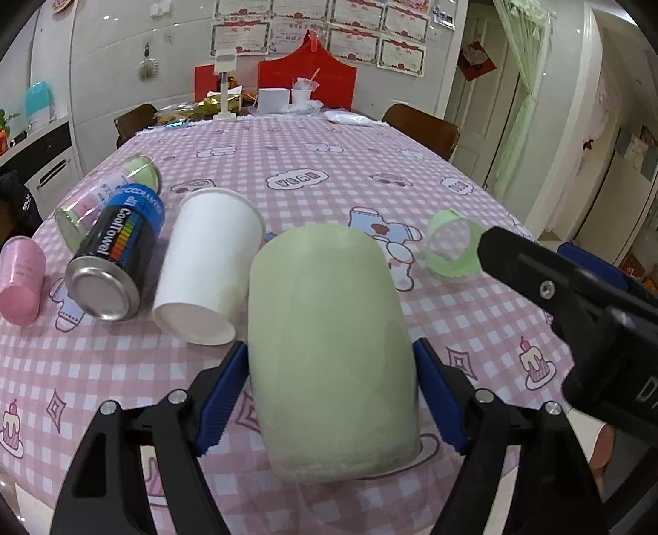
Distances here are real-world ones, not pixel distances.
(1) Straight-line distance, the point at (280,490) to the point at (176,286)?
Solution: 0.122 m.
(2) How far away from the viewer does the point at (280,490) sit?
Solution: 0.098 m.
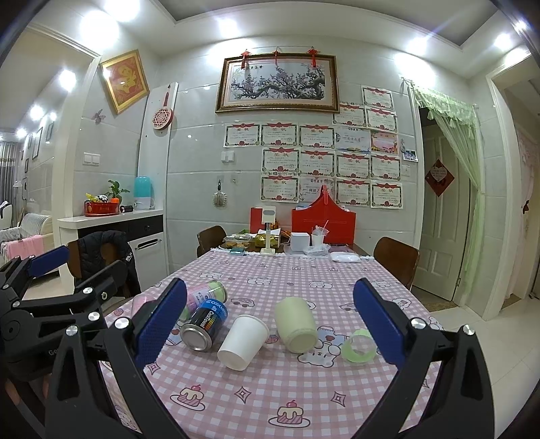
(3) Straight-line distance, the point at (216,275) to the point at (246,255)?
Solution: 0.281 m.
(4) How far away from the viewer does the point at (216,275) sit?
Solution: 0.719 m.
